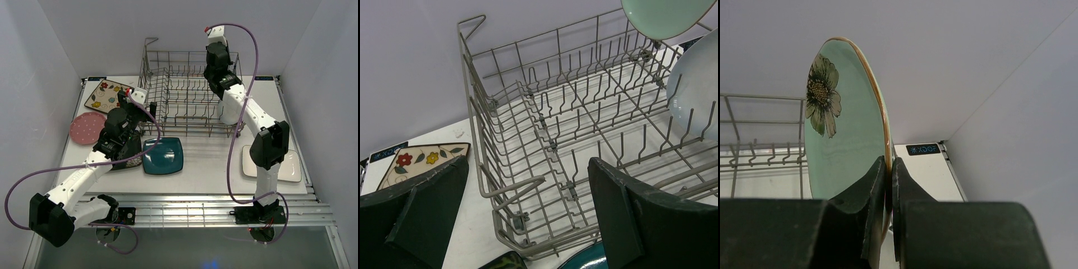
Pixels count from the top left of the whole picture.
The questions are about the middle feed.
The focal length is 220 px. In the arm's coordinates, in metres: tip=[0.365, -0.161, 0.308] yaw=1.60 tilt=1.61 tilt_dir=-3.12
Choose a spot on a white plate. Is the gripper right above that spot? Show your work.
White plate: pixel (695, 78)
Where the gripper would land: (556, 250)
Error right in the image ≈ 0.296 m
Error up in the image ≈ 0.281 m
Image right, in the arm's axes = (cos(yaw), sin(yaw)) = (cos(1.60), sin(1.60)) = (-0.029, 1.000)
Image up, in the arm's axes = (-sin(yaw), cos(yaw)) = (-1.000, -0.029)
Move = error right · image right + error up · image up = 0.296 · (-0.029, 1.000) + 0.281 · (-1.000, -0.029) = (-0.290, 0.288) m
Target = tip + move = (0.365, -0.161) + (-0.290, 0.288) = (0.075, 0.127) m
Length of the move = √((-0.290)² + 0.288²) = 0.409 m
Lined up (within 0.02 m)? 0.409 ≥ 0.02, so no
